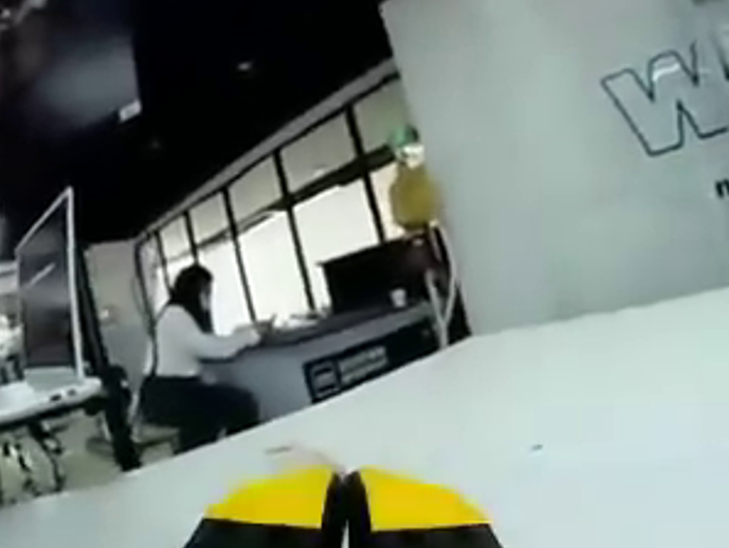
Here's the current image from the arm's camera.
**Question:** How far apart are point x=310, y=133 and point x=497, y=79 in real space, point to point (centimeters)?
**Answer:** approx. 226.8 cm

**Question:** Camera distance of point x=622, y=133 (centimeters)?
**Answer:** approx. 236.3 cm

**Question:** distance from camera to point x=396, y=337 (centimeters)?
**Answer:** approx. 270.5 cm

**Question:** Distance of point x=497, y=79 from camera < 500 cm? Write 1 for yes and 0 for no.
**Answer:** 1

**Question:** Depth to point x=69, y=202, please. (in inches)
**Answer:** approx. 22.8 in

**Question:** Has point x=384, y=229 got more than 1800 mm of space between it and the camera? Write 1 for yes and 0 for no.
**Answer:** 1

